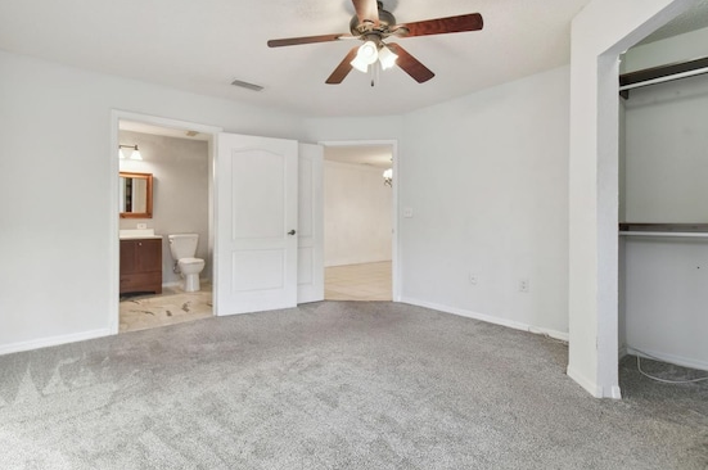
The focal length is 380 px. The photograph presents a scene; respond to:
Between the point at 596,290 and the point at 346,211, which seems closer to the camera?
the point at 596,290

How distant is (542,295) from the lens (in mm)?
3331

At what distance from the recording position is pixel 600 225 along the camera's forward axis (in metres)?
2.10

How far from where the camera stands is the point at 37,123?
313 centimetres

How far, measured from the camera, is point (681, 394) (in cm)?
214

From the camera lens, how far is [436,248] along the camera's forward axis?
430 centimetres

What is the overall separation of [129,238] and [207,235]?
1251 millimetres

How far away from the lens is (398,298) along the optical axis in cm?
469

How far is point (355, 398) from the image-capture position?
2161mm

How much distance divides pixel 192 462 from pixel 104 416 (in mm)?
725

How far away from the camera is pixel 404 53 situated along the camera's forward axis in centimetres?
226

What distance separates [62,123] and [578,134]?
3975mm

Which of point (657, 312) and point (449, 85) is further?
point (449, 85)

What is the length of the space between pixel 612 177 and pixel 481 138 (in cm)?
182

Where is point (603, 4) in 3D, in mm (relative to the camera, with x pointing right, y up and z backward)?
(1409, 1303, -2029)

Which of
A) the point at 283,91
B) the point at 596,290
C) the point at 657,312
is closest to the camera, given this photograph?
the point at 596,290

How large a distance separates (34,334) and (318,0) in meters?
3.35

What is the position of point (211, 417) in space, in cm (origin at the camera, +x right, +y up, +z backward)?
(-72, -93, -198)

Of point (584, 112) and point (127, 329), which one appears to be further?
point (127, 329)

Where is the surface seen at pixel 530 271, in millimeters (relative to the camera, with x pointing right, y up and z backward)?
(1635, -337, -3427)

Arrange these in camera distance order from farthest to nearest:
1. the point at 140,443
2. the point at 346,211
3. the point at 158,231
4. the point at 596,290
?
the point at 346,211 > the point at 158,231 > the point at 596,290 > the point at 140,443

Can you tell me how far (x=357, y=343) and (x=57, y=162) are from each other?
2.92 metres

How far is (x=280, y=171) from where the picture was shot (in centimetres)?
437
